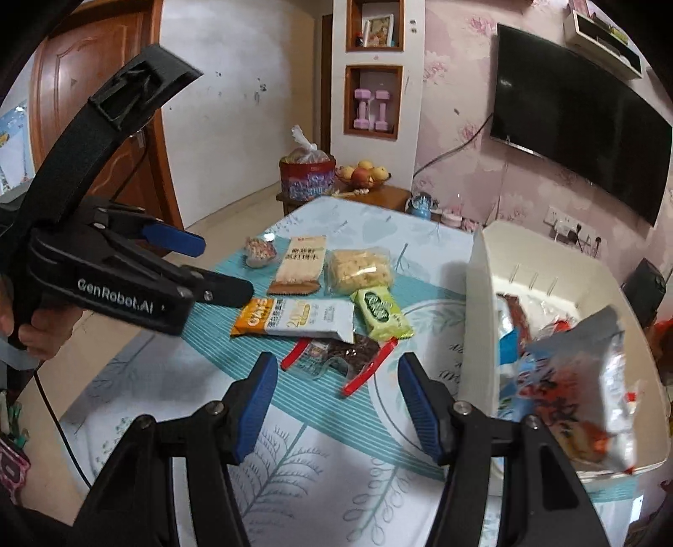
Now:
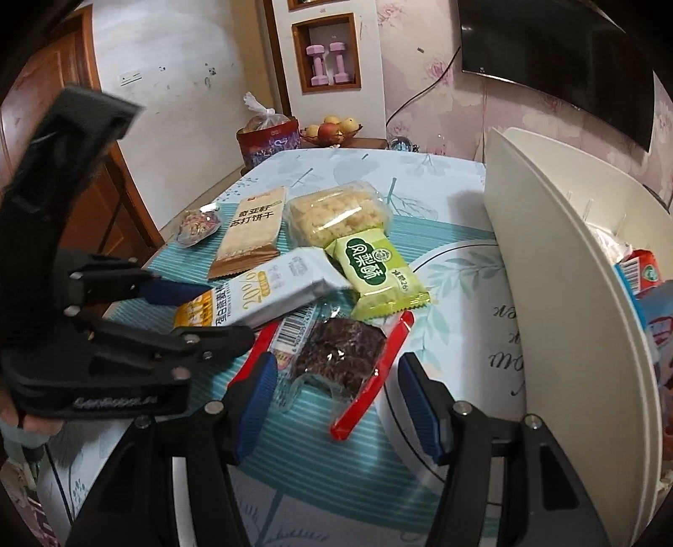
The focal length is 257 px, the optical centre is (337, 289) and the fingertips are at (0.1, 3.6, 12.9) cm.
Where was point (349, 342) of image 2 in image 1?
[359, 346]
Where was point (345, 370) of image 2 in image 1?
[355, 359]
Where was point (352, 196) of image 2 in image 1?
[373, 260]
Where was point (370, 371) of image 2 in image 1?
[368, 362]
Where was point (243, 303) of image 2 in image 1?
[288, 321]
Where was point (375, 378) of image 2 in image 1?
[370, 367]
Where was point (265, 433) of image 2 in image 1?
[297, 388]
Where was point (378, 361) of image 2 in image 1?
[373, 359]
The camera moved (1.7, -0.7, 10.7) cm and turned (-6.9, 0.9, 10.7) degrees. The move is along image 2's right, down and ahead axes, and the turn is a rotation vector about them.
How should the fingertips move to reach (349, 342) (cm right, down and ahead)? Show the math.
Match in image 1: (359, 346)
Lens distortion: small
With the camera's turn undone = (359, 346) rotated by (6.9, -0.9, -10.7) degrees = (362, 310)
Shift in y = 310 - 342 = -32 px
Pixels from centre = 310 - 289 = 21 px
Depth = (focal length · move down - pixels from centre · move ahead) / shift = (257 · (-0.7) - 21 · 10.7) / (-32) = (-179.9 - 224.7) / (-32) = -404.6 / (-32) = 12.6 cm
Right of the camera = (x - centre x) · depth / focal length = (349 - 337) · 12.6 / 257 = 0.6 cm
Down from the camera = (y - centre y) · depth / focal length = (342 - 289) · 12.6 / 257 = 2.6 cm
From the fingertips = (right, down, depth) - fingertips = (0.6, 2.6, 12.6) - (0.1, 3.6, 12.9) = (0.5, -1.0, -0.3) cm
Between the fingers? maybe
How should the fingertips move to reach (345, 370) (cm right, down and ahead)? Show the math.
Match in image 1: (355, 359)
Lens distortion: small
With the camera's turn undone = (355, 359) rotated by (6.9, -0.9, -10.7) degrees = (360, 323)
Shift in y = 323 - 370 = -47 px
Pixels from centre = 323 - 289 = 34 px
Depth = (focal length · move down - pixels from centre · move ahead) / shift = (257 · (-0.7) - 34 · 10.7) / (-47) = (-179.9 - 363.8) / (-47) = -543.7 / (-47) = 11.6 cm
Right of the camera = (x - centre x) · depth / focal length = (345 - 337) · 11.6 / 257 = 0.4 cm
Down from the camera = (y - centre y) · depth / focal length = (370 - 289) · 11.6 / 257 = 3.7 cm
From the fingertips = (right, down, depth) - fingertips = (0.4, 3.7, 11.6) - (0.1, 3.6, 12.9) = (0.3, 0.1, -1.3) cm
Between the fingers? yes
